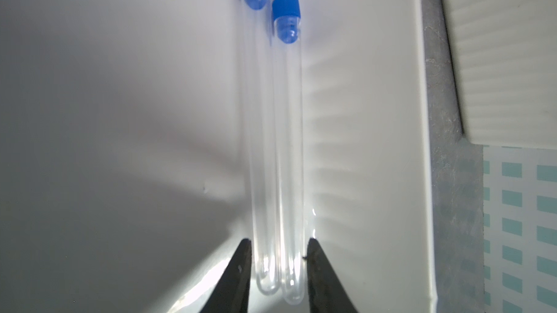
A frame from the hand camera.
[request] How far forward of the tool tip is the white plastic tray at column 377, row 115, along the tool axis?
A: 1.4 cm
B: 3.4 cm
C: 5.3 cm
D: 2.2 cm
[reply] B
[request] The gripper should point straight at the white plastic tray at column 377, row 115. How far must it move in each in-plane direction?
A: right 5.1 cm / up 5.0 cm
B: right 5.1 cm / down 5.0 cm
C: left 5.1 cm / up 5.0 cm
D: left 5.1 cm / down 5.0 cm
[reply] A
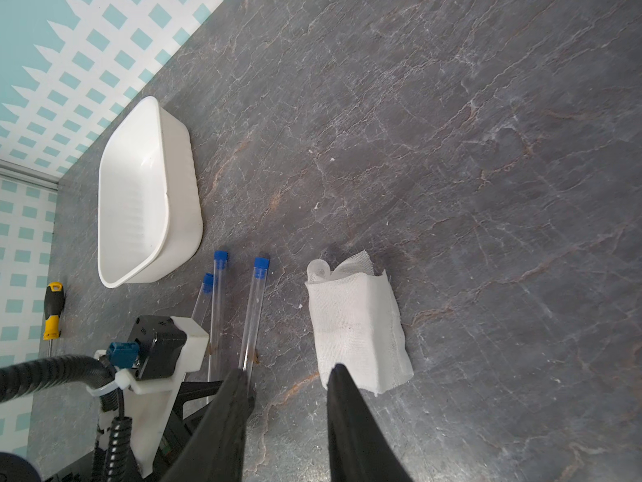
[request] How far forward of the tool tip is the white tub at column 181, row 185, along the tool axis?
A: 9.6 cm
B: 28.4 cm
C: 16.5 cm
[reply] B
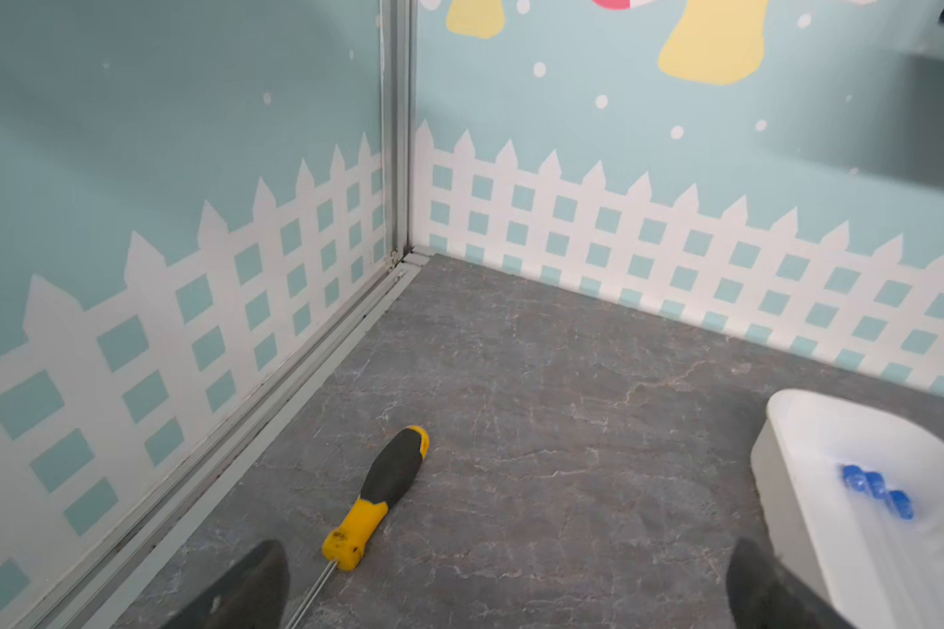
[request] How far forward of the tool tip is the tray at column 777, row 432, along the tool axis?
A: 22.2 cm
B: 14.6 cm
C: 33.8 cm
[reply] A
